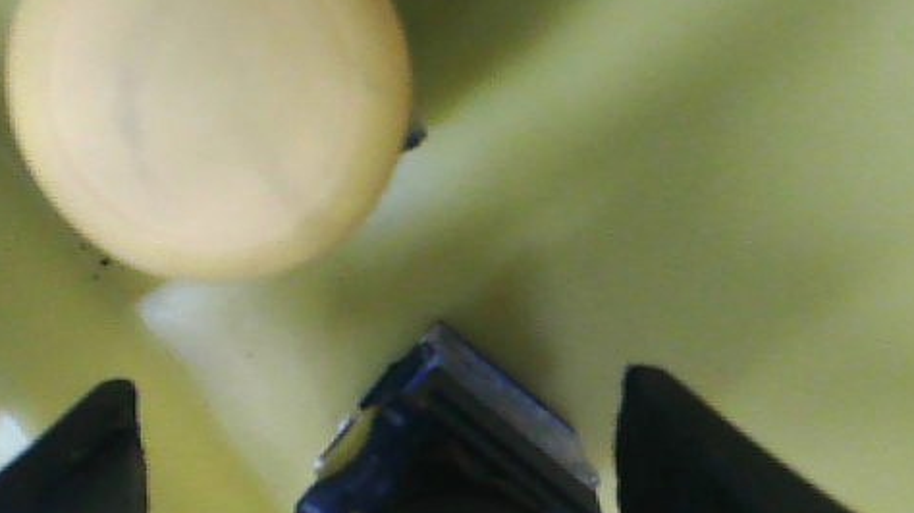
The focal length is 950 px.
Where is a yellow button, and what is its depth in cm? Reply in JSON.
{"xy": [213, 70], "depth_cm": 8.8}
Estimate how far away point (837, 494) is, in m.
0.168
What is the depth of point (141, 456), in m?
0.109
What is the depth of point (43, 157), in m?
0.091
